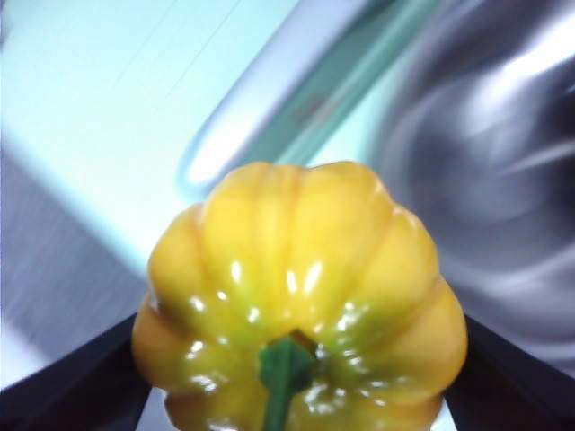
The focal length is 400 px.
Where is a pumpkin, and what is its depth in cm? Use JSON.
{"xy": [301, 297], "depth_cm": 8.1}
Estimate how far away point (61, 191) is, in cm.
22.0
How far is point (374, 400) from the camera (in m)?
0.085
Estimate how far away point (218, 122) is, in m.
0.165
